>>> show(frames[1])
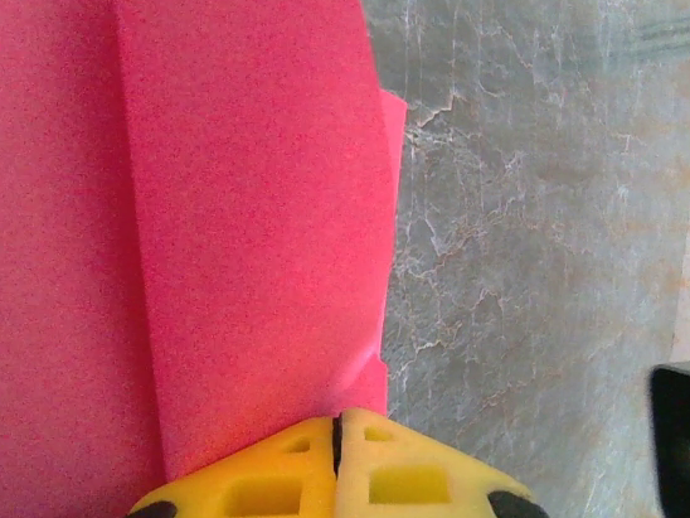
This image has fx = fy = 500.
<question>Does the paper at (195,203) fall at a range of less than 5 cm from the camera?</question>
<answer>Nope</answer>
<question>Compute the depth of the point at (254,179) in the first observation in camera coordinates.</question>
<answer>Roughly 7.4 cm</answer>
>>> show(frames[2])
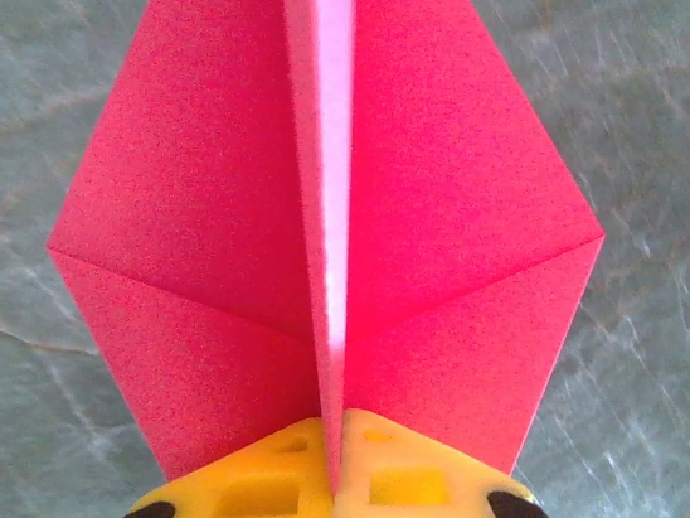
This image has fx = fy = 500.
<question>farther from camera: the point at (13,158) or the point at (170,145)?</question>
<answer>The point at (13,158)</answer>
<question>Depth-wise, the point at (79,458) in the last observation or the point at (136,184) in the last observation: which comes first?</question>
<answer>The point at (136,184) in the last observation</answer>
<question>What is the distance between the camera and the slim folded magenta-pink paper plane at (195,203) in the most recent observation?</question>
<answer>Roughly 8.3 cm</answer>
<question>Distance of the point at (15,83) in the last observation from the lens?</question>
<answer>Roughly 10.5 cm</answer>
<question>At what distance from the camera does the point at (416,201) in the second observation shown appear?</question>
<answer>Roughly 8.3 cm</answer>
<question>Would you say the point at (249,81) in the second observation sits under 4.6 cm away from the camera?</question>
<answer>Nope</answer>
